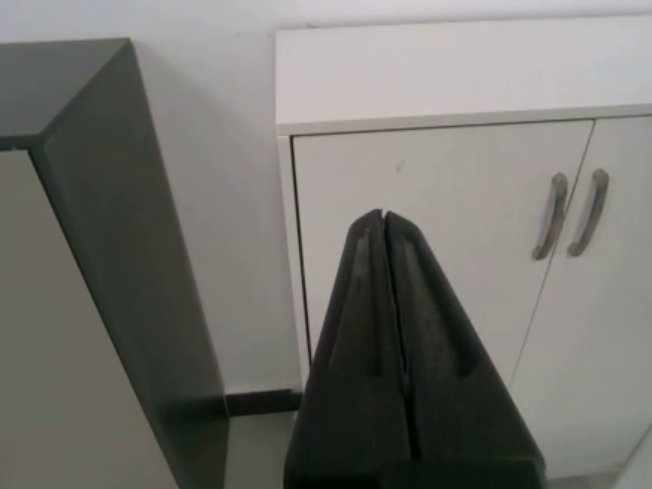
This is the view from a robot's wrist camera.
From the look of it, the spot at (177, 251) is 25 in from the camera.
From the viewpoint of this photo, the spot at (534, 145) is 14 in away.
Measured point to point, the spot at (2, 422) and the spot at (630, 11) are 31 in apart.
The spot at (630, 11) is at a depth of 21 in.
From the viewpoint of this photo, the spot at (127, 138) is 19 in away.
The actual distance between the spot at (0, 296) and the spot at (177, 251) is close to 10 in.
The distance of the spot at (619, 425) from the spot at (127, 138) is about 26 in.
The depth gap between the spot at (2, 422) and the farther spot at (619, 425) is 4 in.
